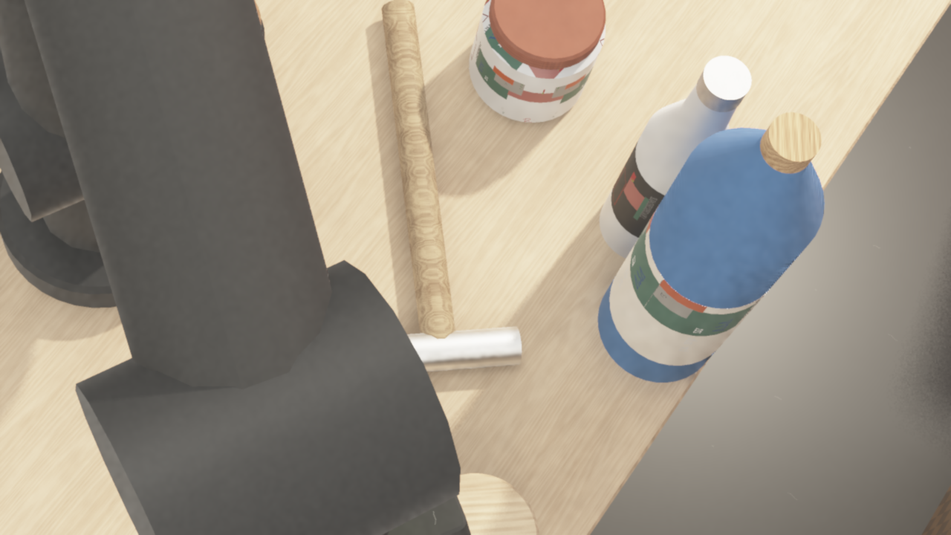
What's nearer the camera in this picture, the spot at [948, 386] or the jar at [536, 55]?
[A] the jar at [536, 55] [B] the spot at [948, 386]
Answer:
A
For the spot at [866, 76] and the bottle at [670, 149], which is farther from the camera?
[A] the bottle at [670, 149] [B] the spot at [866, 76]
Answer:
B
What's the camera's distance to the hammer at [426, 215]?
[A] 0.57 m [B] 2.44 m [C] 0.27 m [D] 1.17 m
Answer:
D
Of the spot at [628, 219] and the spot at [910, 356], which lies nearer to the camera?
[A] the spot at [910, 356] [B] the spot at [628, 219]
Answer:
B
How far would I have to move to get from the spot at [866, 76] to the jar at [536, 55] in a straight line?
[A] 0.57 m [B] 0.30 m [C] 1.07 m
Answer:
B
Based on this photo, what's the distance between the hammer at [426, 215] and the bottle at [670, 149]?
[A] 0.79 m [B] 0.31 m [C] 0.19 m [D] 0.50 m
Answer:
C
Judge whether the spot at [510, 359] lies more than 0.69 m away from the camera.
[A] Yes [B] No
Answer:
A
I want to know how far the spot at [436, 193] is from the camera.
[A] 2.71 m [B] 1.19 m [C] 0.79 m [D] 1.79 m
Answer:
B
